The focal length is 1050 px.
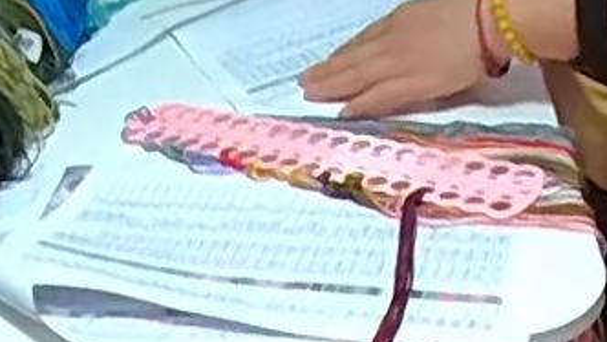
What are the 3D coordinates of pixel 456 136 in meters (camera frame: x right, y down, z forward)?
(0.093, -0.021, 0.640)

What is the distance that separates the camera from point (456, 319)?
20.49 inches

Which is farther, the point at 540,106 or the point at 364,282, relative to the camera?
the point at 540,106

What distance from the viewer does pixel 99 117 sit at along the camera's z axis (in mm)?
731

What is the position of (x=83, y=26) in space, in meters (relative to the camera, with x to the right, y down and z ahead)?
(-0.174, -0.114, 0.824)

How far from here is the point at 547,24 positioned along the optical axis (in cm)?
63.8

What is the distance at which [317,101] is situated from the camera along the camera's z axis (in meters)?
0.712

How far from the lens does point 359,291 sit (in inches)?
21.63

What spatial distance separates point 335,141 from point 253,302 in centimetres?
14.7

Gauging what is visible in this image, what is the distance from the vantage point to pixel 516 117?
0.646 meters

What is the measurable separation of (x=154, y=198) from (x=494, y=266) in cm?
21.5

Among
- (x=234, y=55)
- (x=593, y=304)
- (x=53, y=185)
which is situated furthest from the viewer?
(x=234, y=55)

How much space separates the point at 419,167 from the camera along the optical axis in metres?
0.625

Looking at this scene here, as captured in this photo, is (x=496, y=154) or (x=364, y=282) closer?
(x=364, y=282)

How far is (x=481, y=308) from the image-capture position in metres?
0.524

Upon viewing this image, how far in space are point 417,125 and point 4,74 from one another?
0.897 ft

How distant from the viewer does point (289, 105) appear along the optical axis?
71.7cm

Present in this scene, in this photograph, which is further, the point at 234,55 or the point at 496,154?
the point at 234,55

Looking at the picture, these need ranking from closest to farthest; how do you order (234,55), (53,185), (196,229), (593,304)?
(593,304), (196,229), (53,185), (234,55)

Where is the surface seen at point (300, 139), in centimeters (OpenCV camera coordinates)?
(-0.2, -2.0, 66.6)

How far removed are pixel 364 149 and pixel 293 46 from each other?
156mm

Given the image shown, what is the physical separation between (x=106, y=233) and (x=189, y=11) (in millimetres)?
292

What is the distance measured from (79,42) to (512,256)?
417 millimetres
